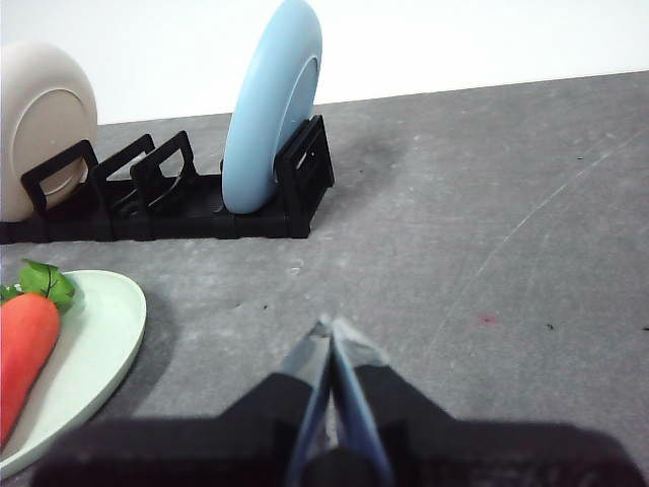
the spot at pixel (277, 288) depth from viewpoint (inches):
14.3
the spot at pixel (370, 194) z distance from camera (inches):
18.6
the spot at pixel (489, 351) distance from viewpoint (inches):
10.8
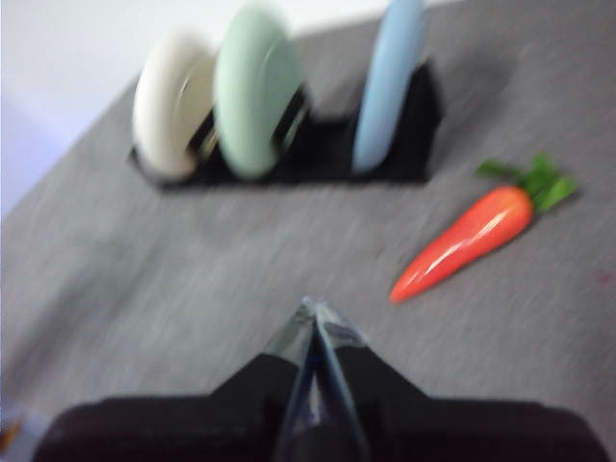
the spot at pixel (56, 267) depth from viewpoint (inches):
24.8
the spot at pixel (428, 81) z distance from camera (inches):
18.3
the spot at pixel (112, 188) distance from viewpoint (inches):
28.3
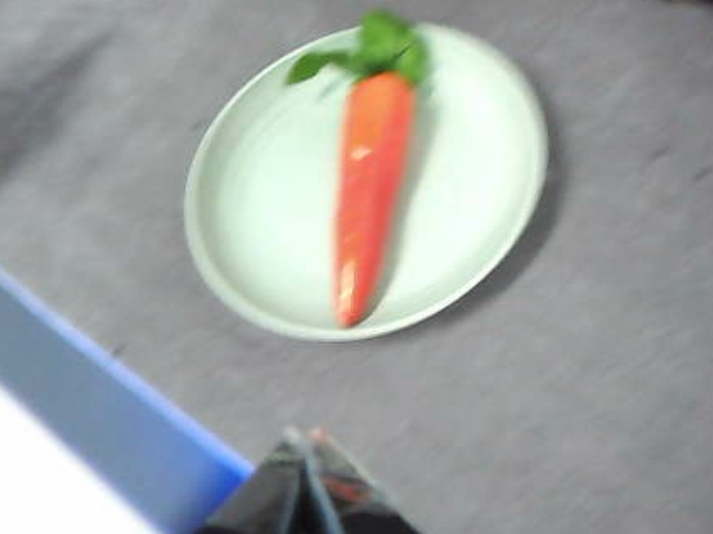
the spot at pixel (304, 26) depth from viewpoint (inches):
20.3
the spot at pixel (567, 64) z distance from camera (inches):
17.9
the spot at pixel (63, 278) distance from viewpoint (inches):
18.3
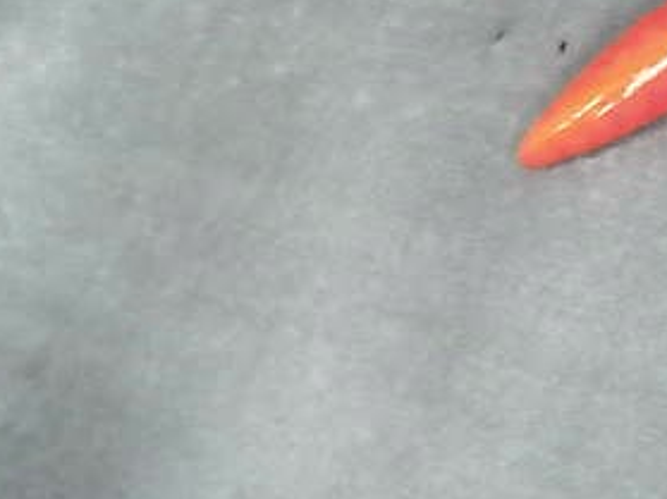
the spot at pixel (242, 165) depth from viewpoint (inches):
16.3
the spot at pixel (273, 354) z distance from camera (inches):
14.9
the spot at pixel (221, 247) distance from viewpoint (inches):
15.9
